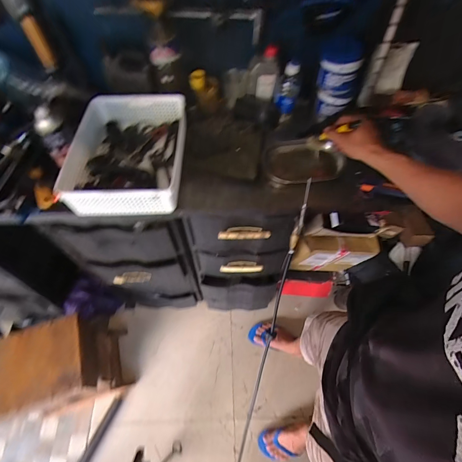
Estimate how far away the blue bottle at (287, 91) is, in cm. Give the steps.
Opposite edges: (298, 61), (280, 114)
True span ≈ 15.6 cm
Apparent span = √((298 - 280)² + (114 - 61)²) = 56 px
Focal length ≈ 280 px
Depth = focal length × true span / apparent span = 280 × 15.6 / 56 = 78.0 cm
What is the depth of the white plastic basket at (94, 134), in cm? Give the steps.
Opposite edges: (54, 185), (180, 185)
True span ≈ 30.9 cm
Apparent span = 180 - 54 = 126 px
Depth = focal length × true span / apparent span = 280 × 30.9 / 126 = 68.7 cm
